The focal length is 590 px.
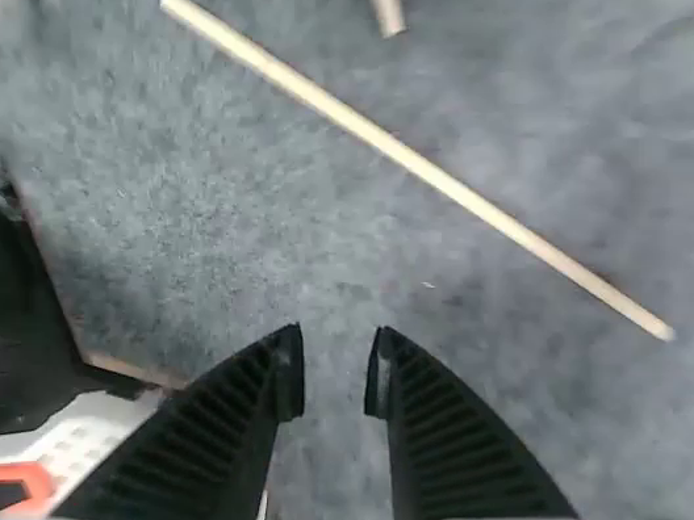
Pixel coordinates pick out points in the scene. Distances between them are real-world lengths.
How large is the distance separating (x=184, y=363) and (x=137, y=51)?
0.346 ft

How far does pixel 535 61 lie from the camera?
17.4cm

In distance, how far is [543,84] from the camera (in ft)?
0.579

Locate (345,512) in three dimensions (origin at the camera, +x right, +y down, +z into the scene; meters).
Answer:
(-0.001, 0.103, 0.243)

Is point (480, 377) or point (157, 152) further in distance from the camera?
point (480, 377)

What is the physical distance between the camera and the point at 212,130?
0.591ft

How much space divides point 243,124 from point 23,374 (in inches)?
4.41

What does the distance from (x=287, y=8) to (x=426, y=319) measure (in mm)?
111

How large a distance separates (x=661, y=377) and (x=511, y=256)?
81 millimetres

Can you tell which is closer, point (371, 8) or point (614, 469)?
point (371, 8)

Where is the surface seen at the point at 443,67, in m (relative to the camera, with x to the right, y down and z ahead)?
(0.028, -0.057, 0.174)

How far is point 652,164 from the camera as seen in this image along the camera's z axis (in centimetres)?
18.8

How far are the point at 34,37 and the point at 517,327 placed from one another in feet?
0.584

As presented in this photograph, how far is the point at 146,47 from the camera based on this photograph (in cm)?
17.1

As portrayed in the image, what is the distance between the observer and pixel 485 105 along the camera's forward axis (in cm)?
17.9

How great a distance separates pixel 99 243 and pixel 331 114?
86mm

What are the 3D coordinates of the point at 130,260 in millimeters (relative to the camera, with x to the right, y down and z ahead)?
(-71, 0, 196)

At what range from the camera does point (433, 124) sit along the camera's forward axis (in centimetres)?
18.0

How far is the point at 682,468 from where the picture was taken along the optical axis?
0.792 feet

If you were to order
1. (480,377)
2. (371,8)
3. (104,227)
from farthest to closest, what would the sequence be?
(480,377)
(104,227)
(371,8)

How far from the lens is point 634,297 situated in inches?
8.19

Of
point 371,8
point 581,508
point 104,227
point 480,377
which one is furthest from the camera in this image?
point 581,508
